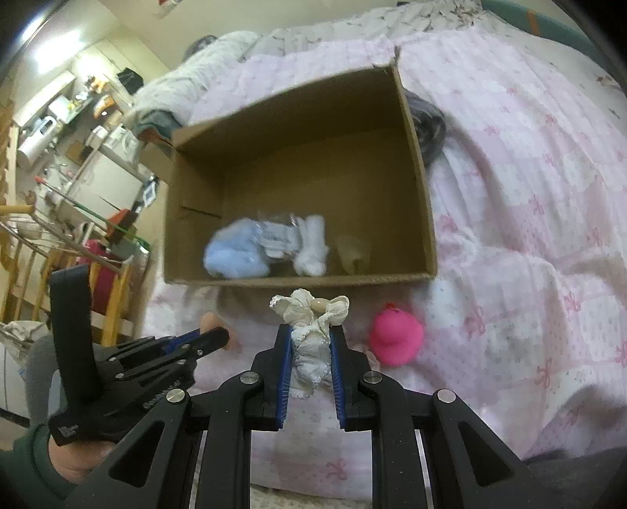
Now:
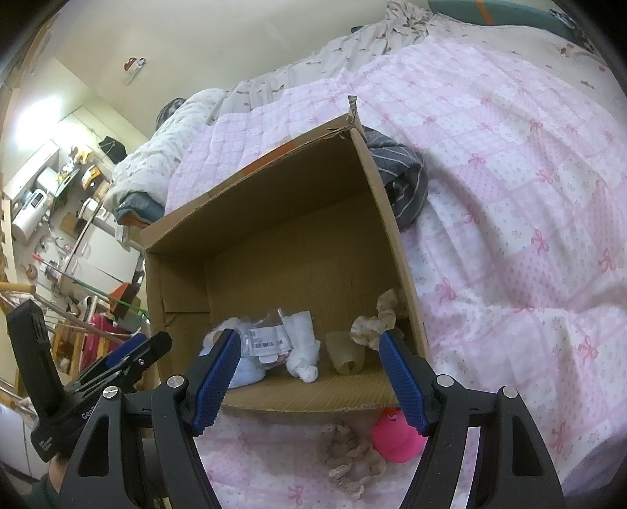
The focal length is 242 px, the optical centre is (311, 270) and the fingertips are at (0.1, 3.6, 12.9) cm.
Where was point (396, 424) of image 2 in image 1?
[398, 317]
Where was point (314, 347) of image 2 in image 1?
[323, 249]
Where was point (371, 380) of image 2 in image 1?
[377, 275]
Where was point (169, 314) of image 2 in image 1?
[185, 209]
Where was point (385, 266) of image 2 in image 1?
[402, 190]
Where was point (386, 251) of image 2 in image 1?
[408, 178]
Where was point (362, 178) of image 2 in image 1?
[396, 110]
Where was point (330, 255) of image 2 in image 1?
[351, 173]
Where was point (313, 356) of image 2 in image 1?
[322, 255]
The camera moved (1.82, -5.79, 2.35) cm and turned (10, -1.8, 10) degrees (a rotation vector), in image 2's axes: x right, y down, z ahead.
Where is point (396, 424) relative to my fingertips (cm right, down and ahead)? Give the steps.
In image 1: (398, 317)
Lens distortion: too large to triangulate
Depth by eye ≈ 13.7 cm
Right of the camera ≈ 6.0 cm
Down from the camera ≈ 10.8 cm
Offset = (right, down, depth) - fingertips = (6.0, 10.8, 13.7) - (0.1, 3.6, 12.9) = (5.9, 7.2, 0.8) cm
Between the fingers? no
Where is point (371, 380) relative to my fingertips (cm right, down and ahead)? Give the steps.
In image 1: (377, 275)
Lens distortion: too large to triangulate
Depth by eye ≈ 17.0 cm
Right of the camera ≈ 4.7 cm
Down from the camera ≈ 8.6 cm
Offset = (right, down, depth) - fingertips = (4.7, 8.6, 17.0) - (0.1, 3.6, 12.9) = (4.6, 5.0, 4.1) cm
Between the fingers? no
